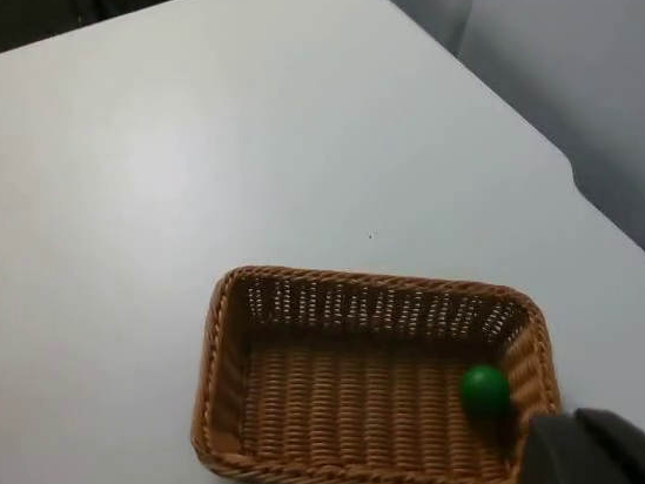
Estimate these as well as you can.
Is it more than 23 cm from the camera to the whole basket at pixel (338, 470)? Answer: yes
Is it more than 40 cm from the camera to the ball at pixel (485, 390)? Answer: yes
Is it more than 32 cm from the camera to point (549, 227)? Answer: yes
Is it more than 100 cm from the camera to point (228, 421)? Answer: no
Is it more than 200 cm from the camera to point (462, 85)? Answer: no
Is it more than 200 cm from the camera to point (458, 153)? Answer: no
